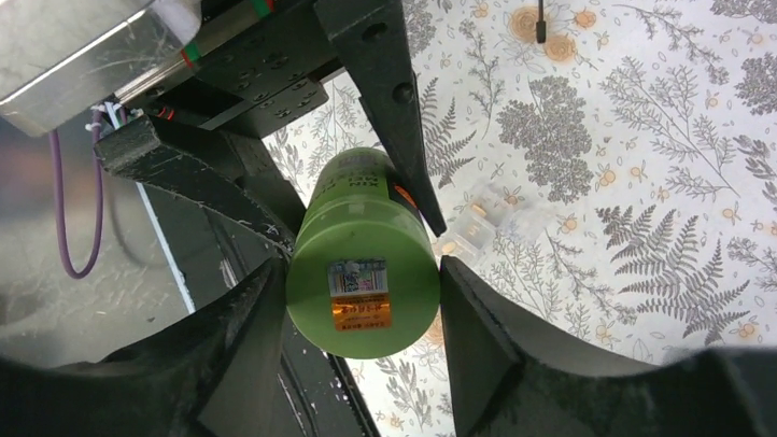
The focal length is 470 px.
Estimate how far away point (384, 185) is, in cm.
17.9
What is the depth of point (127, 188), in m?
0.569
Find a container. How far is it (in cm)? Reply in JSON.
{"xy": [363, 286], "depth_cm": 14.5}
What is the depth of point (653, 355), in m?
0.436
